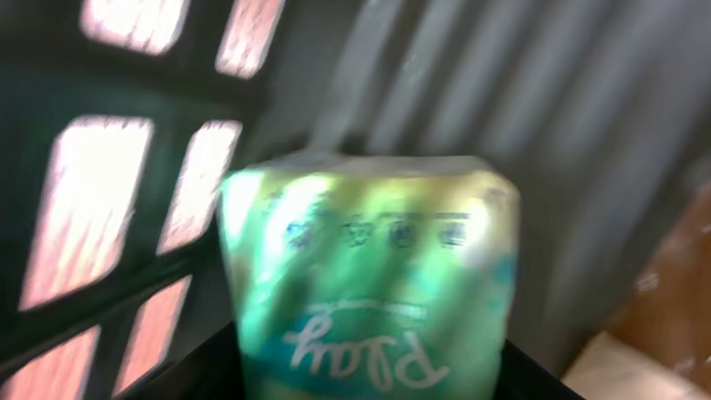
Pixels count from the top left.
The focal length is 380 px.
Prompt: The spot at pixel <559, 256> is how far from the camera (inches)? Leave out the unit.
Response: 3.4

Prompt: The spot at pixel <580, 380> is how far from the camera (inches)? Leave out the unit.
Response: 3.5

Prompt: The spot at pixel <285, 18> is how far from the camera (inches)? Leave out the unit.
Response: 2.8

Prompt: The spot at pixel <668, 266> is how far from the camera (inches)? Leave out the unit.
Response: 3.0

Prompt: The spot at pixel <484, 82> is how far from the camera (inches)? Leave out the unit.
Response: 3.3

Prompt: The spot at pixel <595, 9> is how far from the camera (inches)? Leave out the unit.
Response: 3.0

